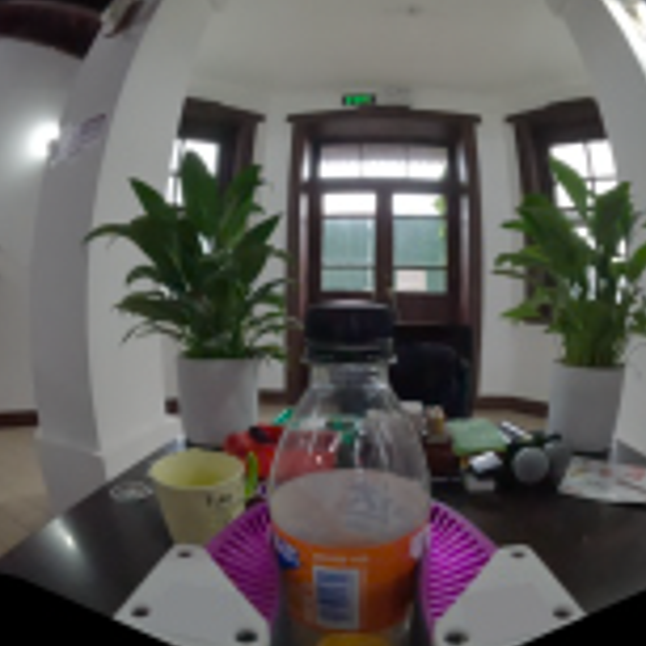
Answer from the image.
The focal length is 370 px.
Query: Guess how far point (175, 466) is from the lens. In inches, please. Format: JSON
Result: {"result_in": 13.7}
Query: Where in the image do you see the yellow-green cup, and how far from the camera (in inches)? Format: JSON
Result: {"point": [196, 491], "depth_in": 11.0}
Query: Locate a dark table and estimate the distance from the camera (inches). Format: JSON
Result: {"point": [65, 542], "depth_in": 10.5}
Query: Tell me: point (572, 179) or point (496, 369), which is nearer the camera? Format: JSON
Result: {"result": "point (572, 179)"}
